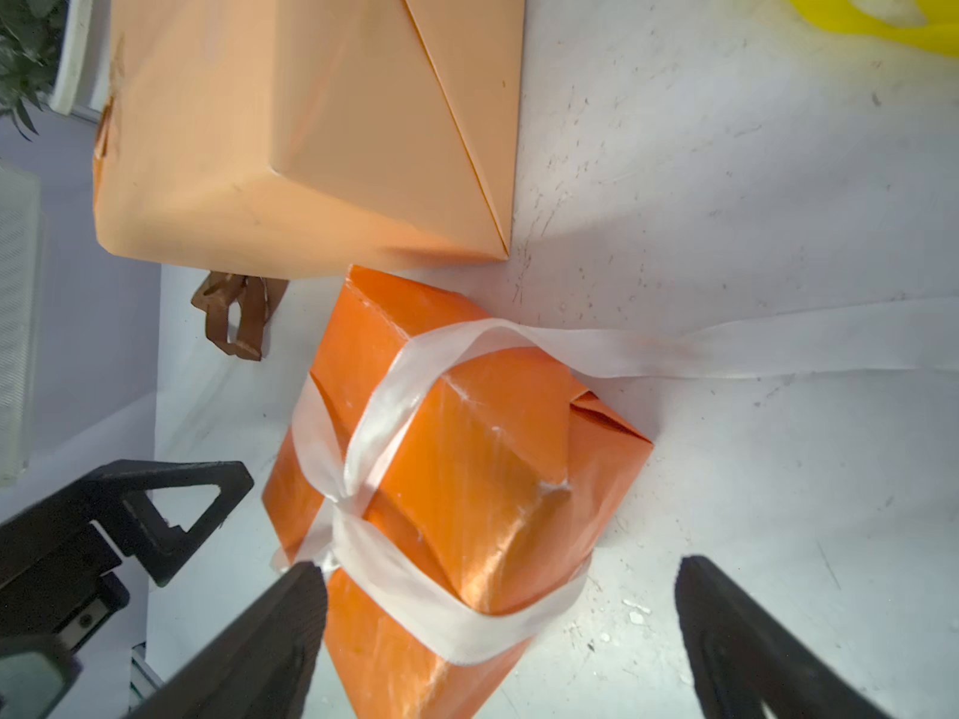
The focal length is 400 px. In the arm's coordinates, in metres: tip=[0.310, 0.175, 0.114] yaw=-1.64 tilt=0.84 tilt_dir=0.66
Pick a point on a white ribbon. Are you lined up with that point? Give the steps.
White ribbon: pixel (359, 527)
Spot straight below the gripper: (570, 540)
Error right in the picture ≈ -0.069 m
Error up in the picture ≈ -0.002 m
Picture right, in the arm's axes = (cos(yaw), sin(yaw)) = (cos(-1.64), sin(-1.64)) = (-0.069, -0.998)
Picture up, in the arm's axes = (-sin(yaw), cos(yaw)) = (0.998, -0.069)
Move = error right × picture right + error up × picture up = -0.069 × (-0.069, -0.998) + (-0.002) × (0.998, -0.069) = (0.003, 0.069) m
Goal = tip + move = (0.310, 0.175) + (0.003, 0.069) = (0.313, 0.244) m
Distance to move = √(0.003² + 0.069²) = 0.069 m
Lined up (within 0.02 m)? 0.069 ≥ 0.02, so no
